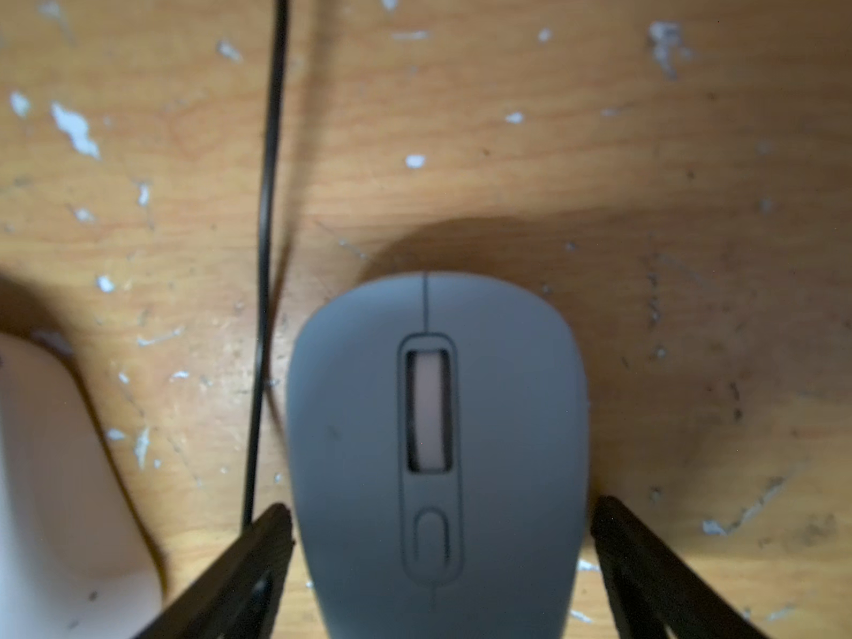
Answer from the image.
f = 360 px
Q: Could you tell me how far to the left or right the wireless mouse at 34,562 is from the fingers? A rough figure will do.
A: left: 10 centimetres
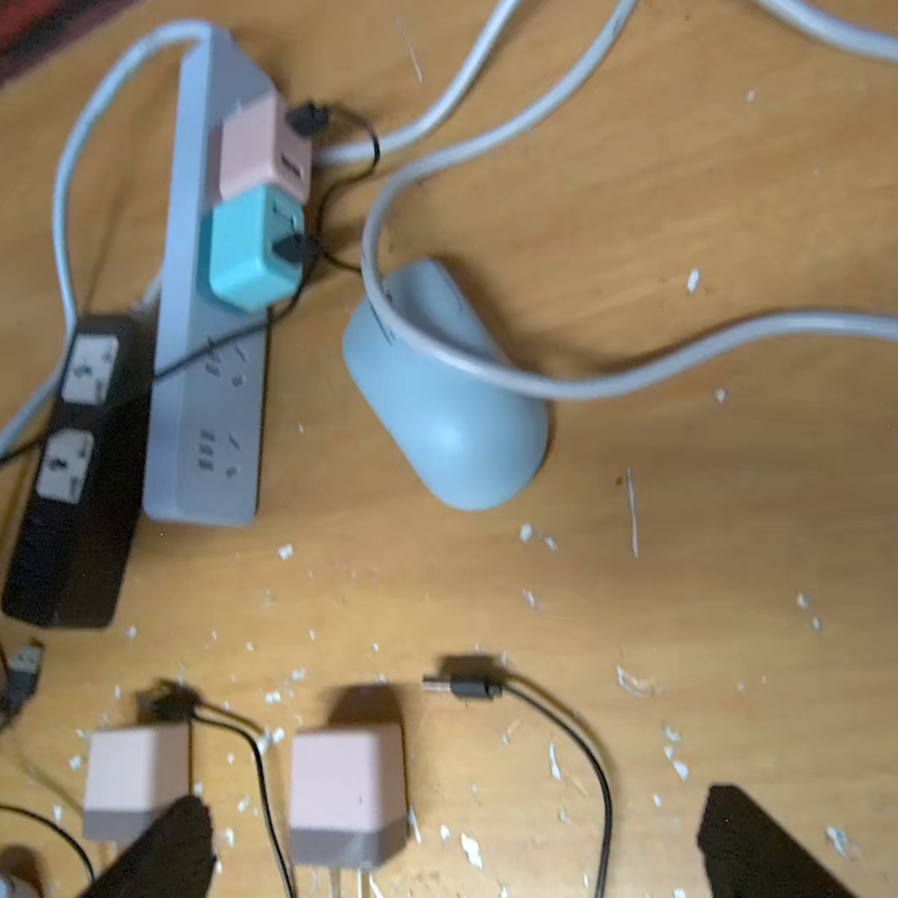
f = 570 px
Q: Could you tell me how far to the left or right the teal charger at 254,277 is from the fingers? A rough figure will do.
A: left: 9 centimetres
